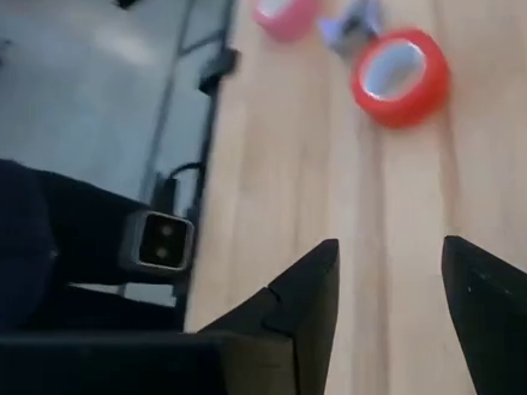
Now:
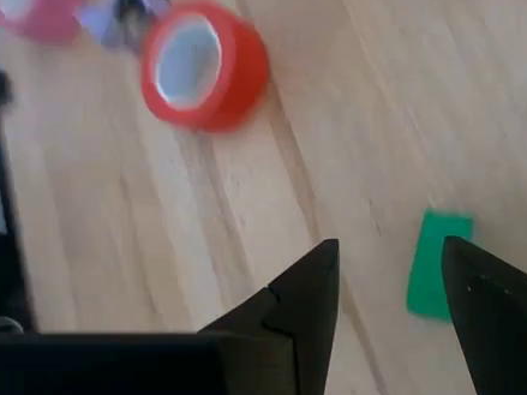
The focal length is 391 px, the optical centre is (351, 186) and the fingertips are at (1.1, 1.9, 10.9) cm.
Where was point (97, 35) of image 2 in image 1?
[328, 40]
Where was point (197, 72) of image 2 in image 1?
[397, 79]
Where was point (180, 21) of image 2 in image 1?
[393, 42]
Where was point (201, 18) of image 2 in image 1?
[410, 43]
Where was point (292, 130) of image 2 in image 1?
[454, 137]
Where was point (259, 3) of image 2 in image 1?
[457, 42]
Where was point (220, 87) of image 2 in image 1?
[414, 92]
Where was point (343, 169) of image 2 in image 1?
[488, 174]
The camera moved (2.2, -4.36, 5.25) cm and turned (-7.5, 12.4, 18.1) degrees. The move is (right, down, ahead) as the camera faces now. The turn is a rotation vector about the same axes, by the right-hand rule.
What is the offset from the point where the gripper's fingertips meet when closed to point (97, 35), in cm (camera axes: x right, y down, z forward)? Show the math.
In image 1: (328, 40)
Lens distortion: small
With the camera's turn undone = (328, 40) rotated by (7.5, -12.4, -18.1) degrees = (179, 0)
Parallax in x = 179 - 97 = 82 px
Pixels from centre = 179 - 351 = -172 px
Depth = (focal length * move right - pixels from centre * move ahead) / parallax = (391 * 2.2 - (-172) * 5.25) / 82 = (860.2 - (-903)) / 82 = 1763.2 / 82 = 21.5 cm
Right of the camera ~ -14.1 cm
Down from the camera ~ -8.4 cm
From the fingertips = (right, down, depth) - fingertips = (-14.1, -8.4, 21.5) - (1.1, 1.9, 10.9) = (-15.2, -10.3, 10.6) cm
If I closed now, would that point be between the fingertips? no
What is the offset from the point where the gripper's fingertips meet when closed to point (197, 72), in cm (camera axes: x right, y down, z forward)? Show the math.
In image 1: (397, 79)
Lens distortion: small
With the camera's turn undone = (397, 79) rotated by (7.5, -12.4, -18.1) degrees = (268, 25)
Parallax in x = 268 - 197 = 71 px
Pixels from centre = 268 - 351 = -83 px
Depth = (focal length * move right - pixels from centre * move ahead) / parallax = (391 * 2.2 - (-83) * 5.25) / 71 = (860.2 - (-435.75)) / 71 = 1295.95 / 71 = 18.3 cm
Right of the camera = (x - centre x) * depth / focal length = (197 - 351) * 18.3 / 391 = -7.2 cm
Down from the camera = (y - centre y) * depth / focal length = (72 - 186) * 18.3 / 391 = -5.3 cm
From the fingertips = (right, down, depth) - fingertips = (-7.2, -5.3, 18.3) - (1.1, 1.9, 10.9) = (-8.3, -7.2, 7.4) cm
If I closed now, would that point be between the fingertips? no
